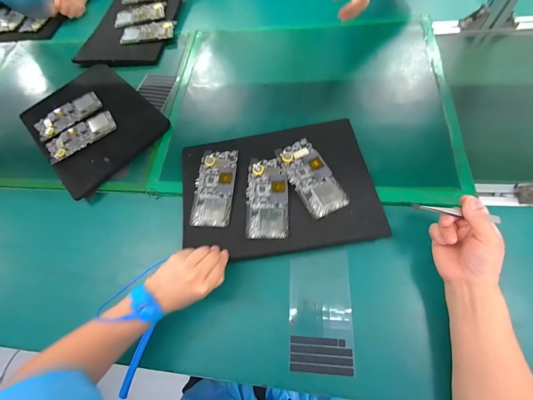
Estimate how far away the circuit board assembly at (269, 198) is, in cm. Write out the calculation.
Endpoints: (267, 159), (267, 238)
Real size: about 14.2 cm
Size in the image = 238 - 159 = 79 px
Focal length: about 250 px
Depth = focal length * real size / size in the image = 250 * 14.2 / 79 = 44.9 cm
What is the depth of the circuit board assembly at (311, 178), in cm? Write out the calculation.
Endpoints: (288, 145), (332, 212)
Real size: about 14.6 cm
Size in the image = sqrt((332 - 288)^2 + (212 - 145)^2) = 80 px
Depth = focal length * real size / size in the image = 250 * 14.6 / 80 = 45.6 cm
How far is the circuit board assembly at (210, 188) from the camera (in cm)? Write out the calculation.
Endpoints: (219, 152), (208, 227)
Real size: about 14.3 cm
Size in the image = sqrt((219 - 208)^2 + (227 - 152)^2) = 76 px
Depth = focal length * real size / size in the image = 250 * 14.3 / 76 = 47.0 cm
